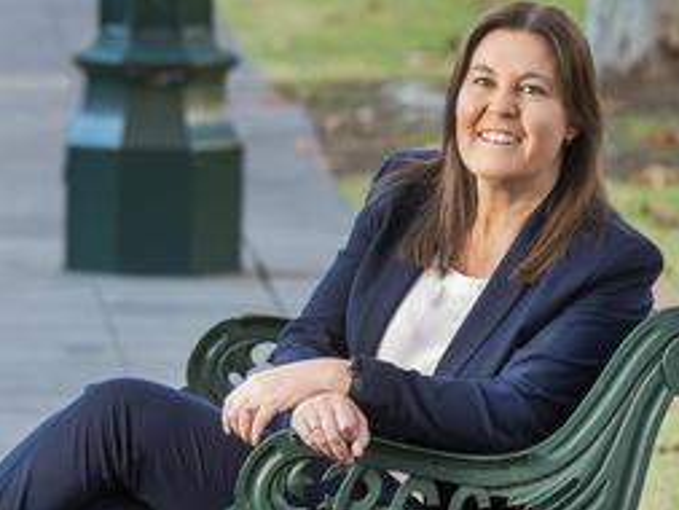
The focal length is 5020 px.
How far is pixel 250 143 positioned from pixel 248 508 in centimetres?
1333

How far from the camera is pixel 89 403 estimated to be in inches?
304

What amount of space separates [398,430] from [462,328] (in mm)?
513

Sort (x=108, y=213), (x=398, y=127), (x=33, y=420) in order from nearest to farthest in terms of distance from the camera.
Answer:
(x=33, y=420) → (x=108, y=213) → (x=398, y=127)

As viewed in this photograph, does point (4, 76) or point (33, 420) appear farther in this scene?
point (4, 76)

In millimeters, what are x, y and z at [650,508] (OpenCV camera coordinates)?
(726, 592, 11698)

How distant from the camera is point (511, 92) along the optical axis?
7842 mm

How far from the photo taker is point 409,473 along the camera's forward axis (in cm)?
742

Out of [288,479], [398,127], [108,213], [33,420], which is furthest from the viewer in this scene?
[398,127]

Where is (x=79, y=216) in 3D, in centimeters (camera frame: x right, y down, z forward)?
(-84, -13, 1622)

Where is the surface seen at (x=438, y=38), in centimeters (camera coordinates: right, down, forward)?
(51, -110, 2557)

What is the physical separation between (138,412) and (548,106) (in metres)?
0.80

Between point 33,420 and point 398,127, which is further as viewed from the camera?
point 398,127

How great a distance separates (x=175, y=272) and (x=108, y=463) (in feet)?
27.8

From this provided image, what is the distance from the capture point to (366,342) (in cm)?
818

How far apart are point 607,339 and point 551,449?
35 cm

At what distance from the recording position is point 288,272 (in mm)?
16204

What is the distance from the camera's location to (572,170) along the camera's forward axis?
26.1ft

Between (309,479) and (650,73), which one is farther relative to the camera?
(650,73)

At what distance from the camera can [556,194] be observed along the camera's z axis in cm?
794

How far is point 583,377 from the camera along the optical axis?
7.70m

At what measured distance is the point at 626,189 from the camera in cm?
1921

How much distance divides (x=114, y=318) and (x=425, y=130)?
20.0 ft
